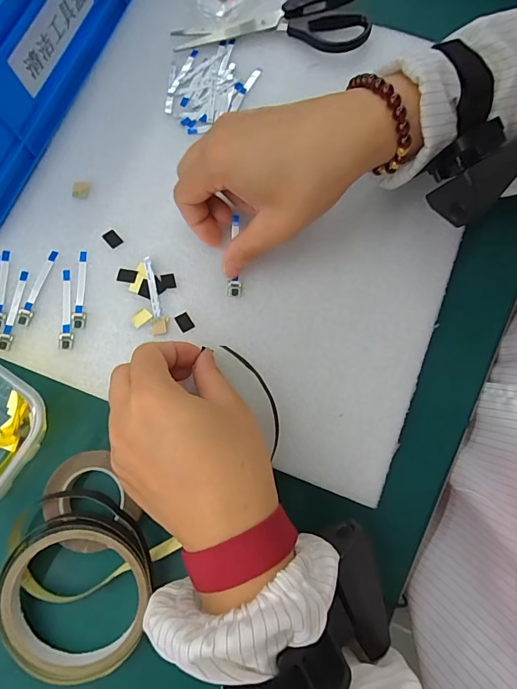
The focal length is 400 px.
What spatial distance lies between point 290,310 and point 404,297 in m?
0.085

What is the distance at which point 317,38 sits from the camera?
33.1 centimetres

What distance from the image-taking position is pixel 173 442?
19.4 cm

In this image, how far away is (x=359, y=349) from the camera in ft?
0.938

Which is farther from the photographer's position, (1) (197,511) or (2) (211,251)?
(2) (211,251)

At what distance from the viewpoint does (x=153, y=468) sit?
197mm

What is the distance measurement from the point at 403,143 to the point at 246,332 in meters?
0.153

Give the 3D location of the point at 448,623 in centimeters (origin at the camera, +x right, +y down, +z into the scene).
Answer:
(11.6, 17.1, 24.3)

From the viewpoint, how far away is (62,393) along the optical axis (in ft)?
0.919

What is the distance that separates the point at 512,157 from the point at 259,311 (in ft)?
0.632

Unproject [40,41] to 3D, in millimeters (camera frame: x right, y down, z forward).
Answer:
(-159, -221, 290)

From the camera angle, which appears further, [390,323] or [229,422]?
[390,323]

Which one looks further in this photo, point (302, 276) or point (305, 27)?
point (305, 27)

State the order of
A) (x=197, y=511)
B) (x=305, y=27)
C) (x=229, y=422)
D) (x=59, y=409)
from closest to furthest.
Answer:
1. (x=197, y=511)
2. (x=229, y=422)
3. (x=59, y=409)
4. (x=305, y=27)

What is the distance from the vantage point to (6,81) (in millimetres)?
276

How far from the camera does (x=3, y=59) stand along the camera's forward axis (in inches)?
10.54

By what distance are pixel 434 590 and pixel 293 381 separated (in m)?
0.164

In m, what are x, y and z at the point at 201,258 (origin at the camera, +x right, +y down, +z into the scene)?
(-0.043, -0.065, 0.300)

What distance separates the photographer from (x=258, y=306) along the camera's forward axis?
0.293 meters

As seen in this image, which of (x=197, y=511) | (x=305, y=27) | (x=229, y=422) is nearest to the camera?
(x=197, y=511)

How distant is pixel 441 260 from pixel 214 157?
184 millimetres

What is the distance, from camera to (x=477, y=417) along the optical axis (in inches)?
11.64

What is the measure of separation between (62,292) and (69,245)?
0.123ft
